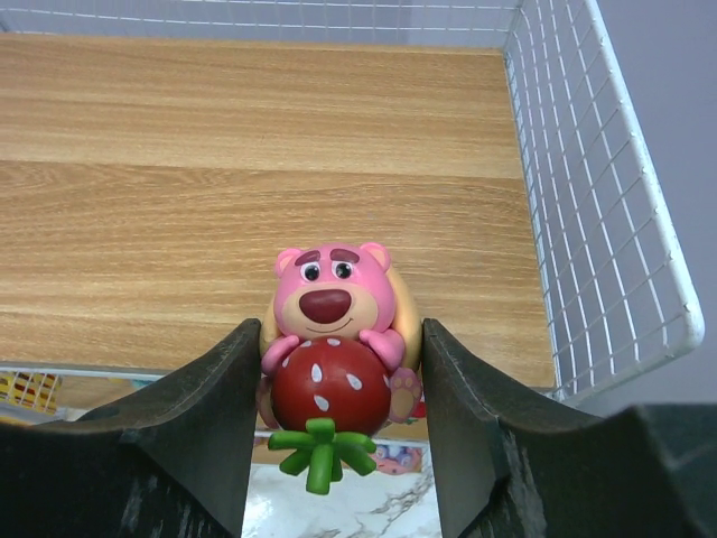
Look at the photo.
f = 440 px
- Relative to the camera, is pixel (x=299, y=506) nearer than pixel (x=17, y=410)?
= no
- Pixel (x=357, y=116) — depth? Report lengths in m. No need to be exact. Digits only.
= 0.22
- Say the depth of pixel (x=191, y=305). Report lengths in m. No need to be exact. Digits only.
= 0.17
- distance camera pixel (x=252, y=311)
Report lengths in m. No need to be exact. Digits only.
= 0.17
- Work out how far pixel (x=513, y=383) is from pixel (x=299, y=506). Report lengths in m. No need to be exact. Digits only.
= 0.50
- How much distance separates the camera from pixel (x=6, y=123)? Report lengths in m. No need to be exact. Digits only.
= 0.21
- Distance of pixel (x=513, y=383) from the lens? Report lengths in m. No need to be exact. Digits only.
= 0.09
